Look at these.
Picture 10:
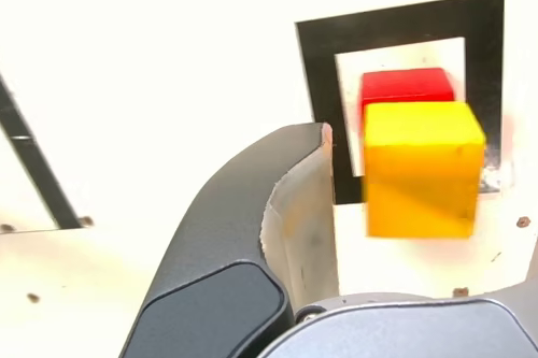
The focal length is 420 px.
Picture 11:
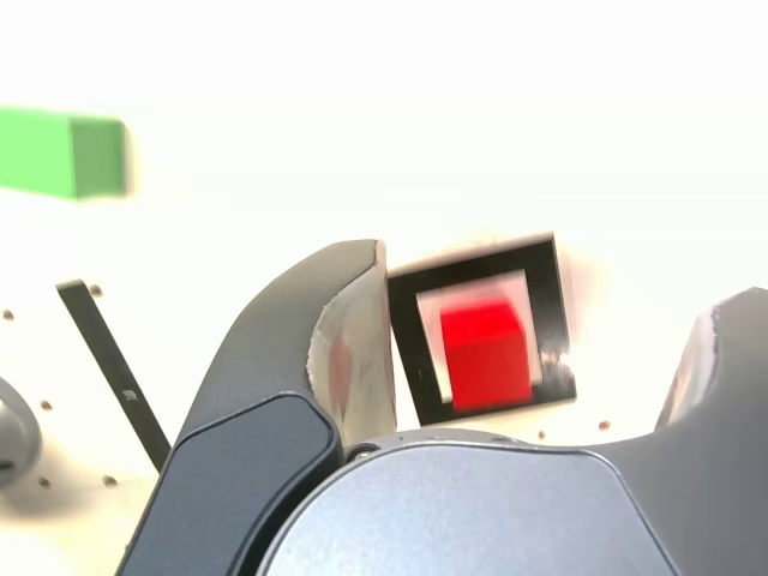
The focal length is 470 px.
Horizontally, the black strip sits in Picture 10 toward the left.
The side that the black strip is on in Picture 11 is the left.
